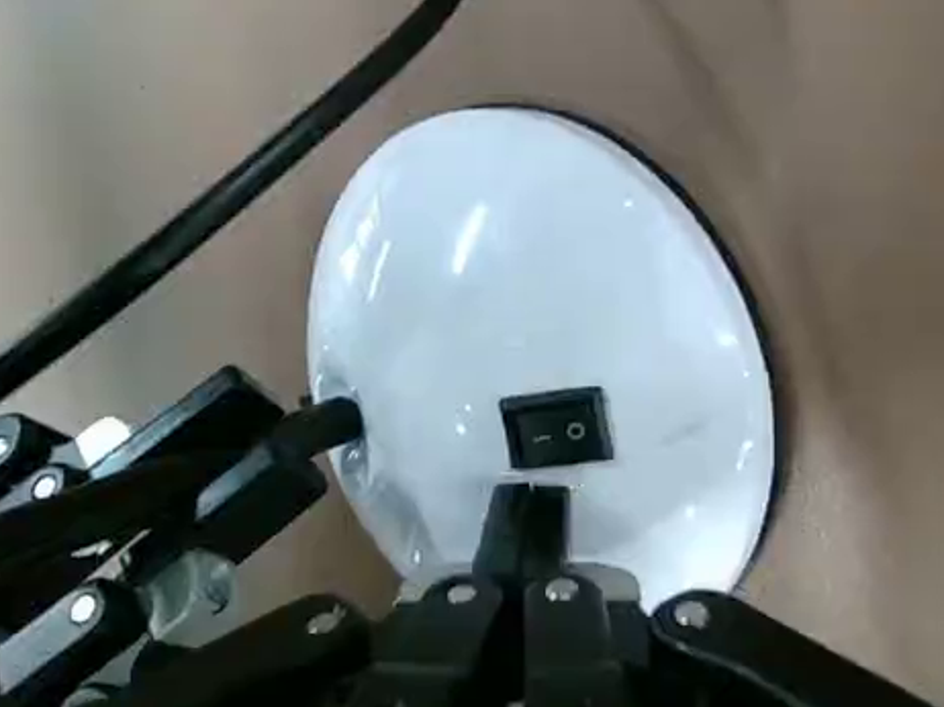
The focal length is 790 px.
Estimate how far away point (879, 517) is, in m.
0.154
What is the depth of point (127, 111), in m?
0.297
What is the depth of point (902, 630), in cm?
15.5
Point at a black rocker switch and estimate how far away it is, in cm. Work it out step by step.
Pixel: (552, 426)
Endpoints: (551, 393), (561, 464)
Size in the image = √((561 − 551)² + (464 − 393)²) = 72 px
Real size ≈ 1.5 cm
Distance from the camera = focal length × real size / size in the image = 790 × 1.5 / 72 = 16.5 cm
